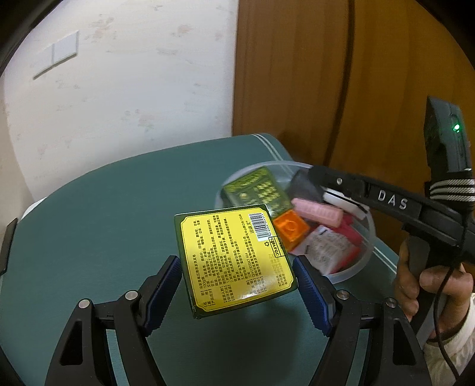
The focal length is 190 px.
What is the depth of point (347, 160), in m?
0.293
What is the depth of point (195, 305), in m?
0.083
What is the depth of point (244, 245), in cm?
10.1
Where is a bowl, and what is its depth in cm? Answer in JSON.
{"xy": [353, 270], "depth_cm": 17.5}
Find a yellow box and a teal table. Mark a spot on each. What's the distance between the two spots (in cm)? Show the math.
Yellow box: pixel (236, 258), depth: about 9.7 cm
Teal table: pixel (89, 232), depth: about 19.6 cm
Gap in the image plane: about 21.0 cm
Depth gap = 19.6 - 9.7 = 9.9 cm
Straight-line distance = sqrt(gap in the image plane^2 + depth gap^2) = sqrt(21.0^2 + 9.9^2) = 23.2 cm
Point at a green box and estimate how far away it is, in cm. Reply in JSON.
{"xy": [258, 191], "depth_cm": 19.2}
